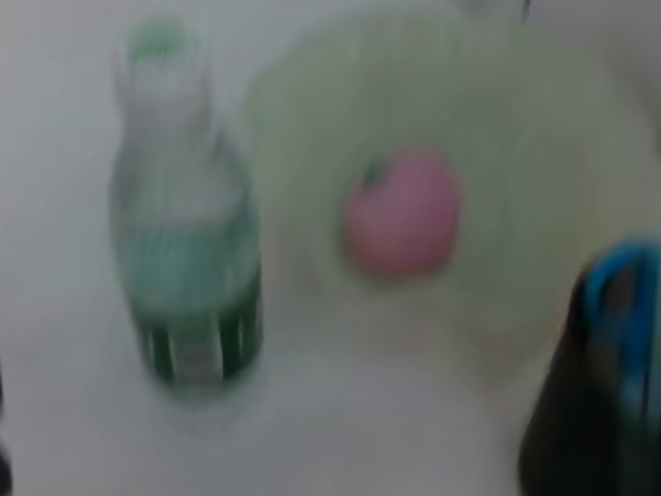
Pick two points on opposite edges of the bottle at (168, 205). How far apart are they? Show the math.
Actual size ≈ 5.7 cm
Opposite edges: (110, 214), (252, 193)
Apparent size = sqrt((252 - 110)^2 + (214 - 193)^2) = 144 px
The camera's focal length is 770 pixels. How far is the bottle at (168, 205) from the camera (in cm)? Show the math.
Distance from the camera = focal length * actual size / apparent size = 770 * 5.7 / 144 = 30.5 cm
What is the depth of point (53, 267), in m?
0.446
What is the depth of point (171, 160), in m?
0.276
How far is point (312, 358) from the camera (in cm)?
40.2
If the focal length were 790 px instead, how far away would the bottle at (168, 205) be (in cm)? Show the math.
Distance from the camera = focal length * actual size / apparent size = 790 * 5.7 / 144 = 31.3 cm
